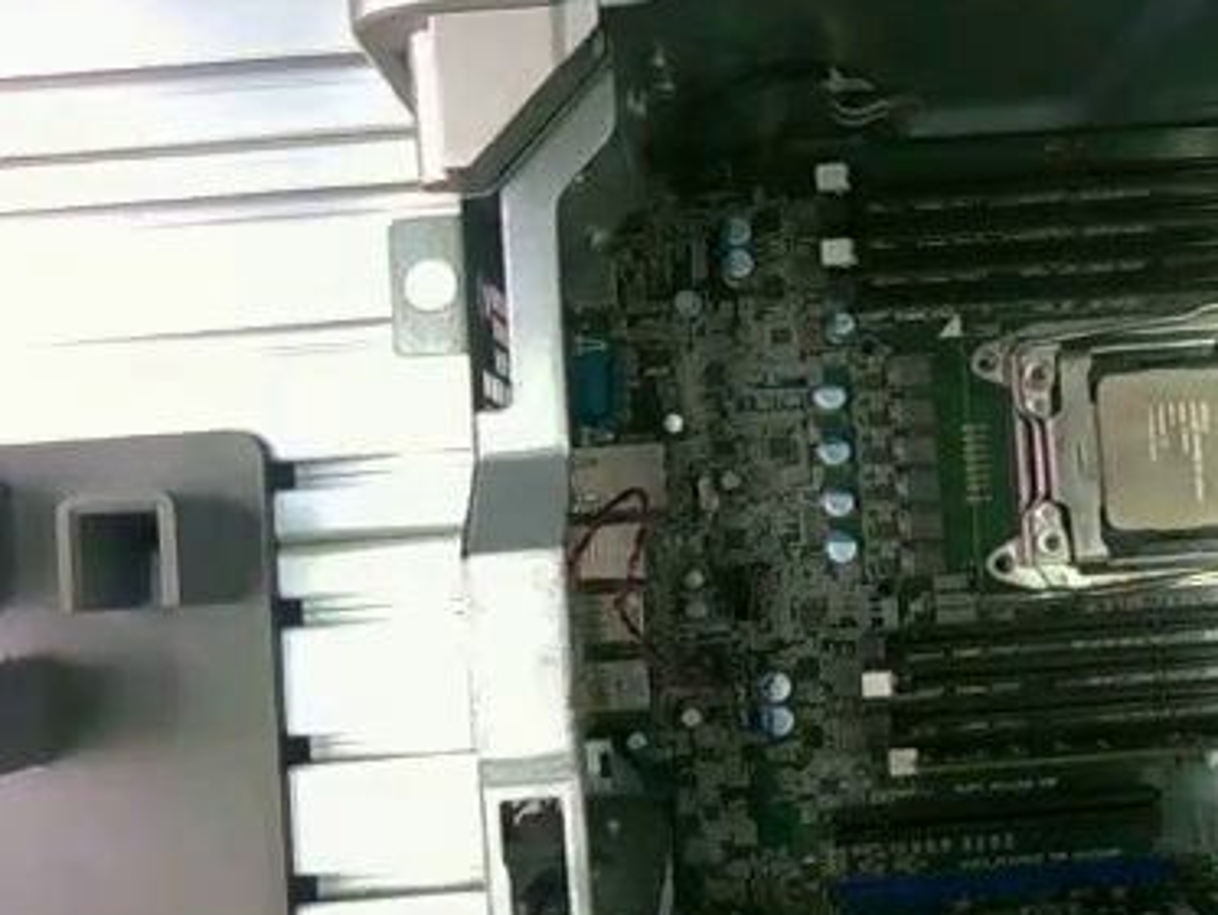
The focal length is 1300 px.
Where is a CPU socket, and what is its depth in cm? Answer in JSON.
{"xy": [1154, 423], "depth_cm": 35.4}
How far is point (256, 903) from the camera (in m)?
0.364
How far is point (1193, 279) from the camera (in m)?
0.360
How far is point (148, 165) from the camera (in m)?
0.377
